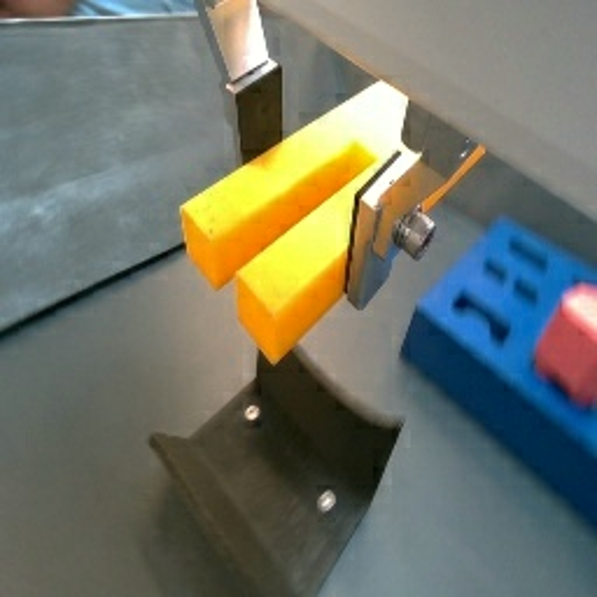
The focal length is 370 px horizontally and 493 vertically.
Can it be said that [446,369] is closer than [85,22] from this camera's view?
Yes

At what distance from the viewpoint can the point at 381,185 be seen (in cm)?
10.8

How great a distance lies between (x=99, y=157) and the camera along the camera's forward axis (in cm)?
37.4

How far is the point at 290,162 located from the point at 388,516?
8.21 inches

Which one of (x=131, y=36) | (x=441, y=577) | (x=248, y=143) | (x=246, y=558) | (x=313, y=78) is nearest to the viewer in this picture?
(x=248, y=143)

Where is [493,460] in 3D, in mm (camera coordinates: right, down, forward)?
(170, 103, 305)

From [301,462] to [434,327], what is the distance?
15.3 cm

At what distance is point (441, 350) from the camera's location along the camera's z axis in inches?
13.02

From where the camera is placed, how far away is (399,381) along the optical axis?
0.34 metres

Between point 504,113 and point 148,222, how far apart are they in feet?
1.26

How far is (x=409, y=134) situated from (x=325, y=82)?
22.22 inches

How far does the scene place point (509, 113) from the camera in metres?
0.06

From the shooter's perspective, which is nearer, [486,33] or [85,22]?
[486,33]

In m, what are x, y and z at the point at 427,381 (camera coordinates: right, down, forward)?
(0.131, 0.060, 0.350)

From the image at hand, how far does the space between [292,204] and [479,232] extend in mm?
493

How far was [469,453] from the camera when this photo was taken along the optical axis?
30.6 centimetres

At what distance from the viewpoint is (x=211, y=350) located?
33.4 centimetres

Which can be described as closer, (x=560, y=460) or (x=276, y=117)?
(x=276, y=117)

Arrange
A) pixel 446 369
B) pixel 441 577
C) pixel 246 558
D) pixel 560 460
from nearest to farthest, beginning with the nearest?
1. pixel 246 558
2. pixel 441 577
3. pixel 560 460
4. pixel 446 369

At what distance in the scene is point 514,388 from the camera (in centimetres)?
29.2

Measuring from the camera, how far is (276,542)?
0.23m

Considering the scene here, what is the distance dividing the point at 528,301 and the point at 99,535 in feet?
1.38

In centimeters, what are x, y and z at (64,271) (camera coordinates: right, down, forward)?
(-21.3, -1.9, 33.8)
